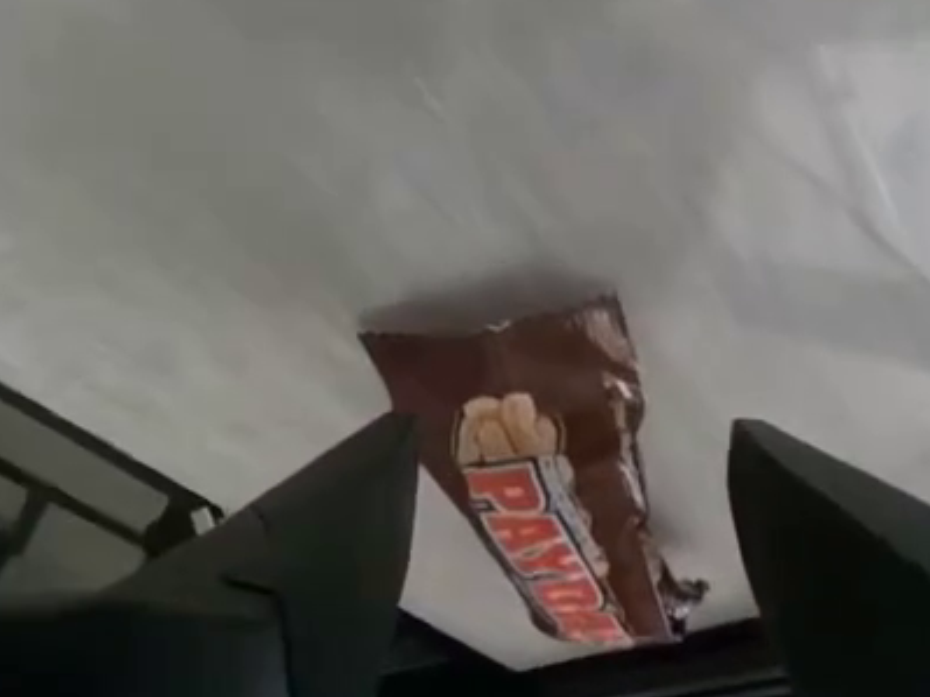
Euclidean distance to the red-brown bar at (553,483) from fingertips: 2.0 cm
